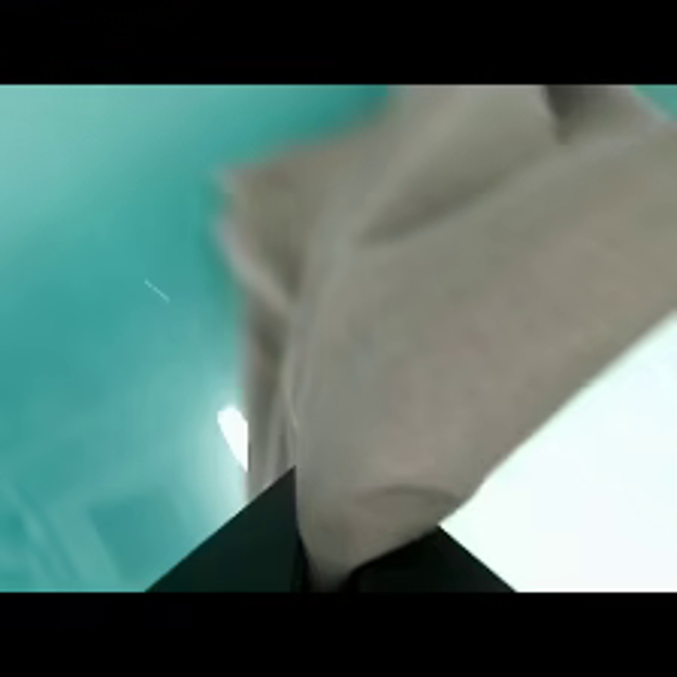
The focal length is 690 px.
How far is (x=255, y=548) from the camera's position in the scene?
0.12 m

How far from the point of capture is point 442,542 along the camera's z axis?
0.12 metres

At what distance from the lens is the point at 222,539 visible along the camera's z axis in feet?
0.40
